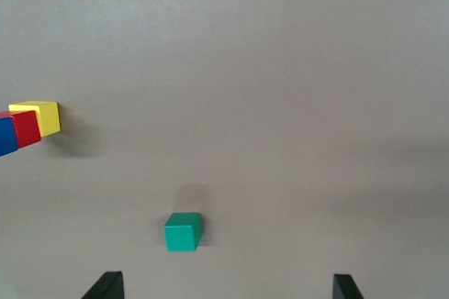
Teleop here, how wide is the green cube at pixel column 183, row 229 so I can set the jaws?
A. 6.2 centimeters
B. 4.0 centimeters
A
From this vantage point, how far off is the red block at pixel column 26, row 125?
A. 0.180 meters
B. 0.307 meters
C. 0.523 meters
C
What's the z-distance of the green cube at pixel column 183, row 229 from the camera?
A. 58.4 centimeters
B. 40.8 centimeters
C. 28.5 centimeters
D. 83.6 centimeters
A
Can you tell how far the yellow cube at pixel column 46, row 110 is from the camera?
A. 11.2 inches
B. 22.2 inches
B
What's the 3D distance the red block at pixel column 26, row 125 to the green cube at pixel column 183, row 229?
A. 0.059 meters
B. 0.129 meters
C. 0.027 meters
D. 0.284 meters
D
